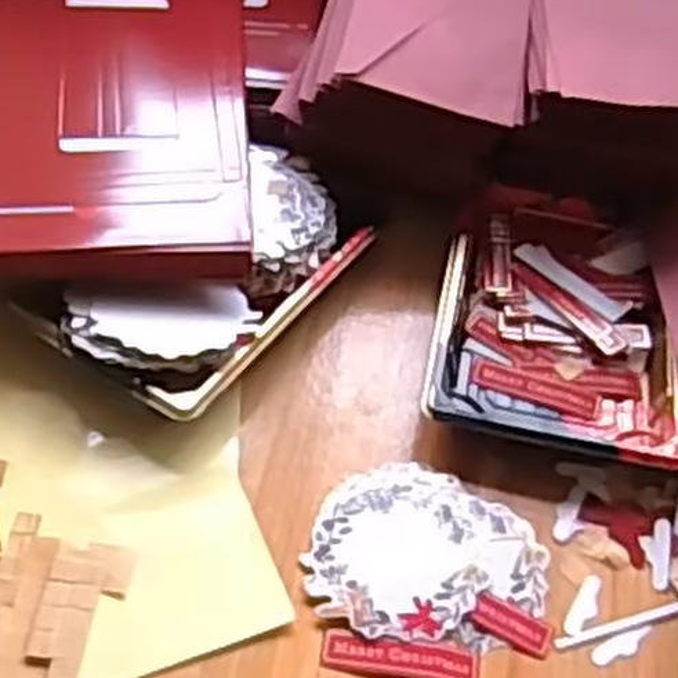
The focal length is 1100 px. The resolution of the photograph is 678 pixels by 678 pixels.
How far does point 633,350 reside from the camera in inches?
20.67

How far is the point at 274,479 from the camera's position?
0.473m

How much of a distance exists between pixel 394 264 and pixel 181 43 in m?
0.180

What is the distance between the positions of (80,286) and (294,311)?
3.90 inches

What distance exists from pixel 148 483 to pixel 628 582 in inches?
7.86

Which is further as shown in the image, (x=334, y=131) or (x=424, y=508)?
(x=334, y=131)

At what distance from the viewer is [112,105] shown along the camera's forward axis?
0.561 m

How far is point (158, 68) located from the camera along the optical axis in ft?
1.918

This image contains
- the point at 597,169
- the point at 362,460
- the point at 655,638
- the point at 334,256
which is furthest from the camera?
the point at 597,169

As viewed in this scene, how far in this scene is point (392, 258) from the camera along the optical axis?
21.76 inches

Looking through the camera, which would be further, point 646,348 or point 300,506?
point 646,348

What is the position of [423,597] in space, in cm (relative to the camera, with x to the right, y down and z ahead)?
(3.2, 10.0, 43.8)

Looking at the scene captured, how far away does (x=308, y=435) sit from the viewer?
0.489 m

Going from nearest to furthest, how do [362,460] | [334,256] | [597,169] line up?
[362,460]
[334,256]
[597,169]

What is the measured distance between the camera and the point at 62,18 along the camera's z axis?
0.610m

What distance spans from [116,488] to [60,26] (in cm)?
28.3

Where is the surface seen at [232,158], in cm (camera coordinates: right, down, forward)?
(-5.3, -9.0, 54.3)

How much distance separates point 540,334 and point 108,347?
203mm

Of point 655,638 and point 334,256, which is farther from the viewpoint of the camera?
point 334,256

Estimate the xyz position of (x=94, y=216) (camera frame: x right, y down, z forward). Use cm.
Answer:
(-11.4, -5.7, 50.9)

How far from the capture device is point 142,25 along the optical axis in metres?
0.615

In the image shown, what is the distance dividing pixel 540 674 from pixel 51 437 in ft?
0.729

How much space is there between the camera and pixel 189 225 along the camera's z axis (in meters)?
0.512
